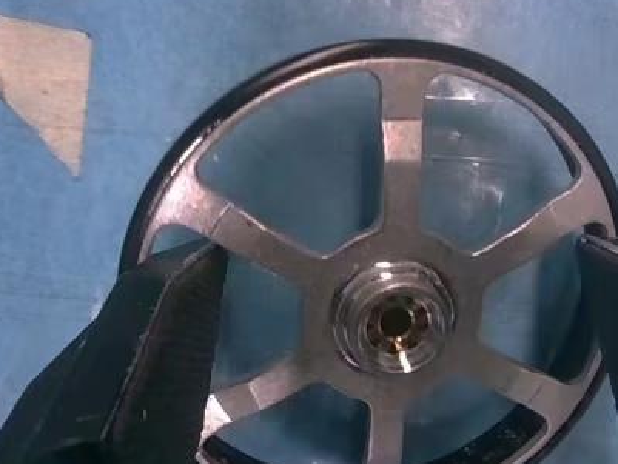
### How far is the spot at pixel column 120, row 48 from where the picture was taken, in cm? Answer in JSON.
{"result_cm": 12.4}

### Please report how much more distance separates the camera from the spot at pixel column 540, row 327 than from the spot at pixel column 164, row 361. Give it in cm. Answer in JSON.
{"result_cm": 4.4}

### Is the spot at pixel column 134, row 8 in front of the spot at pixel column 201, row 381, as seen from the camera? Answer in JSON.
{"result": false}

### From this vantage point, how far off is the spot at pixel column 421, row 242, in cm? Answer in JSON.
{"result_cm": 9.3}

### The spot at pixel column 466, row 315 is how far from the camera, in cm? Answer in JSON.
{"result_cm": 9.5}

